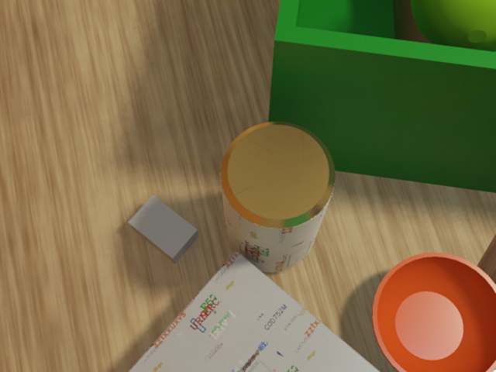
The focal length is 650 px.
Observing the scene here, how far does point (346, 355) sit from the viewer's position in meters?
0.41

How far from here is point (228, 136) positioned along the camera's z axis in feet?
1.68

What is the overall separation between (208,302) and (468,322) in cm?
18.6

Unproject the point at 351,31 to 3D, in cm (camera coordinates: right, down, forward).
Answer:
(8.6, -12.8, 54.2)

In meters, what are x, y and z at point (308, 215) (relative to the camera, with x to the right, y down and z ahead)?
(0.034, 0.017, 0.365)

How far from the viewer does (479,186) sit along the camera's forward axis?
490mm

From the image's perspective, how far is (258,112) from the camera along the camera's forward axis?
0.52 m

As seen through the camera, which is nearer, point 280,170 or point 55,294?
point 280,170

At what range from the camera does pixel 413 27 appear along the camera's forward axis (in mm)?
469

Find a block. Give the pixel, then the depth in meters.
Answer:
(163, 229), 0.468 meters

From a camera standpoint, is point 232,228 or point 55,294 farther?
point 55,294

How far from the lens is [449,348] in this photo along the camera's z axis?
45.4 cm

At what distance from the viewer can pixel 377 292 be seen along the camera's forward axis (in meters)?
0.44

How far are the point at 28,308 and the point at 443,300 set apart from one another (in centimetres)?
29.6

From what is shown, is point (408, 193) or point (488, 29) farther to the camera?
point (408, 193)

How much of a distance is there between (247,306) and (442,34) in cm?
21.0

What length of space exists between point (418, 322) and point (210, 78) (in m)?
0.25

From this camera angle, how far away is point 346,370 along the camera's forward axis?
15.90 inches
